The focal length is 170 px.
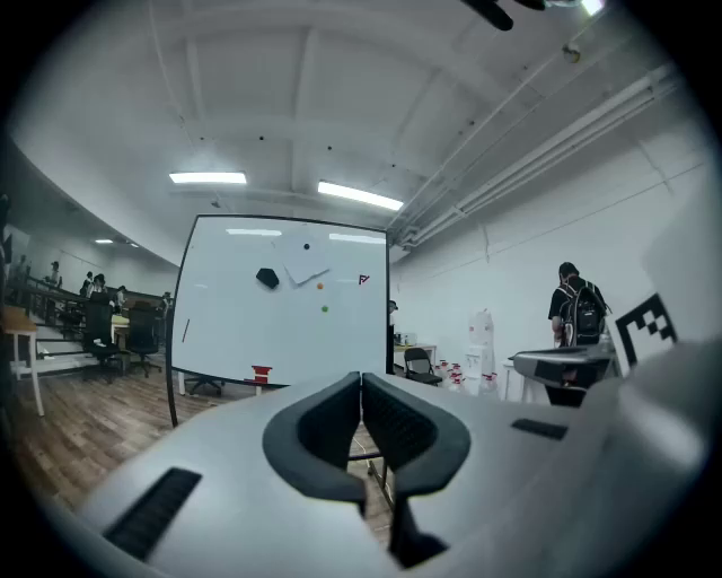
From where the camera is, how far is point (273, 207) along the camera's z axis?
338.8 cm

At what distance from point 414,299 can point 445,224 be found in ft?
6.427

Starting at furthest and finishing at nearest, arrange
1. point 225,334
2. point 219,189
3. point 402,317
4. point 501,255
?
point 402,317
point 219,189
point 501,255
point 225,334

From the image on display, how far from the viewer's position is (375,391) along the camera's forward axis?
0.090 metres

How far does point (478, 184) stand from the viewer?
2.176 m

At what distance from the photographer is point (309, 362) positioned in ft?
2.590

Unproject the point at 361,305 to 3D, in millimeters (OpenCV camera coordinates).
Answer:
(5, 89, 914)

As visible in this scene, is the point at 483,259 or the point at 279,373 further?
the point at 483,259

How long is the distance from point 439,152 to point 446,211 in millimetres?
980

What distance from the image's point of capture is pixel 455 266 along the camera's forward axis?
9.803ft

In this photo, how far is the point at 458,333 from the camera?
8.810ft

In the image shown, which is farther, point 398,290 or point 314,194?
point 398,290

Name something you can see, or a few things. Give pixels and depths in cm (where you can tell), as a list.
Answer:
- backpack [575, 311]
- board [282, 327]: 79.2 cm
- black eraser [267, 278]: 79.6 cm

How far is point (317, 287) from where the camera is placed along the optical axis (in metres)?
0.874

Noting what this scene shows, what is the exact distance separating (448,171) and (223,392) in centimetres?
502.6

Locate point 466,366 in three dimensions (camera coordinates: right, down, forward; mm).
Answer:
(1557, 1140, 2145)

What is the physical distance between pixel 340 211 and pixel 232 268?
3320mm

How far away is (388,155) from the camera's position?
2.338 m
